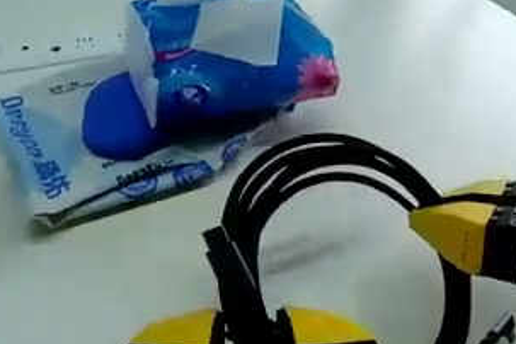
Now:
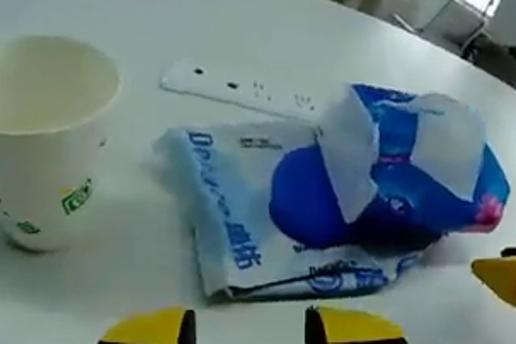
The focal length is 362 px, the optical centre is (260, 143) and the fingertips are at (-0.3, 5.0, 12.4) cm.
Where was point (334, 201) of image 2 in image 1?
[143, 113]
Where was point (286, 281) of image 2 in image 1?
[97, 197]
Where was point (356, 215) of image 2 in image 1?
[155, 116]
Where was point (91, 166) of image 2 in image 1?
out of view
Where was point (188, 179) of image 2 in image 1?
[2, 139]
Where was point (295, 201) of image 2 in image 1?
[105, 125]
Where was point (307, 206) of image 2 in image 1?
[118, 126]
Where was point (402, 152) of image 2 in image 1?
[182, 43]
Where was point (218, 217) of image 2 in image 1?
[27, 160]
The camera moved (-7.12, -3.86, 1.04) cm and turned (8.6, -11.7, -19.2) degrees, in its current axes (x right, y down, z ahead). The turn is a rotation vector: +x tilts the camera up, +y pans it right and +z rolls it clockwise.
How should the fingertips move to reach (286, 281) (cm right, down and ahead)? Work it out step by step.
In image 1: (97, 197)
Lens distortion: too large to triangulate
Depth by eye ~ 17.4 cm
Right of the camera ~ 1.3 cm
Down from the camera ~ 7.0 cm
Offset = (right, down, depth) - fingertips = (1.3, 7.0, 17.4) - (-0.3, 5.0, 12.4) = (1.6, 2.0, 5.0) cm
Is that point where the fingertips would close? no
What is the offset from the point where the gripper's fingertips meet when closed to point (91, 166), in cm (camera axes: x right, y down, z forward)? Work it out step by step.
In image 1: out of view, so can't triangulate
Depth by eye ~ 13.2 cm
Right of the camera ~ -6.7 cm
Down from the camera ~ 0.9 cm
Offset = (right, down, depth) - fingertips = (-6.7, 0.9, 13.2) - (-0.3, 5.0, 12.4) = (-6.4, -4.1, 0.8) cm
Is that point where the fingertips would close? no
